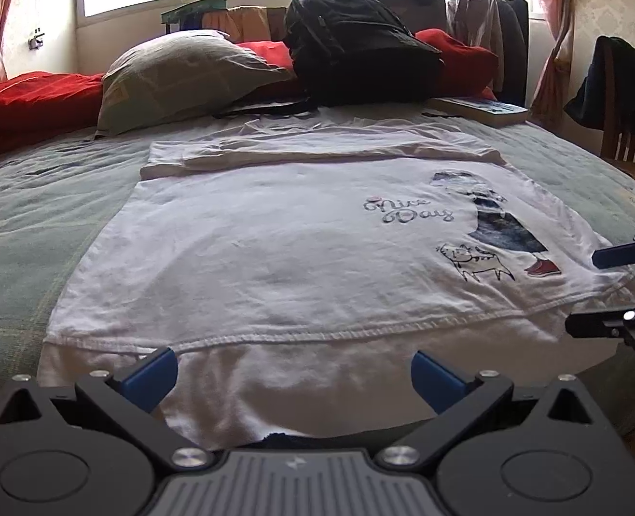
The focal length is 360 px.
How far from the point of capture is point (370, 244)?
0.849ft

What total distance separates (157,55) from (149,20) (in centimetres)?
188.4

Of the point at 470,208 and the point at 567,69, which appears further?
the point at 567,69

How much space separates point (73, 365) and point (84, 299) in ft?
0.173

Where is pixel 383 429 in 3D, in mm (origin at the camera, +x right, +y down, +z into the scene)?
(34, 85, 162)

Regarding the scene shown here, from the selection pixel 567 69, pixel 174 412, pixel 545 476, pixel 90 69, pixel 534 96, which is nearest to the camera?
pixel 545 476

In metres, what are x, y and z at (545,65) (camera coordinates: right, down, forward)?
(1.417, -1.175, 1.640)

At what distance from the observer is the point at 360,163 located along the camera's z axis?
0.403 meters

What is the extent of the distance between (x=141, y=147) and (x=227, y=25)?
1528 millimetres

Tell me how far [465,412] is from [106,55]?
290.6 cm

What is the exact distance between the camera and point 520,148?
55.2 cm

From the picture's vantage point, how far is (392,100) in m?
0.800

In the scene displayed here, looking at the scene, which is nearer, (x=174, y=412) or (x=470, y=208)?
(x=174, y=412)

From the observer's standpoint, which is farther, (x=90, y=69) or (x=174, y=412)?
(x=90, y=69)

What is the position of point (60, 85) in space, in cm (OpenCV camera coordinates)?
(-80.0, -55.5, 82.2)

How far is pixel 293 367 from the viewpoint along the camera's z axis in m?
0.175

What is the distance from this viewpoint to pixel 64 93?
74.0 centimetres

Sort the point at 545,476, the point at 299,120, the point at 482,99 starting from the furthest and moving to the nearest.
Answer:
the point at 482,99
the point at 299,120
the point at 545,476

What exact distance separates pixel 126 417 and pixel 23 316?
19.4 cm

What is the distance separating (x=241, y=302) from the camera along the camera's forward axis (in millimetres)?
206

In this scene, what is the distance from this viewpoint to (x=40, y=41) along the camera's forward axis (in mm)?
1376

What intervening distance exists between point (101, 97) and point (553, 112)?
2.312 meters

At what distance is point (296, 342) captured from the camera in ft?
0.610
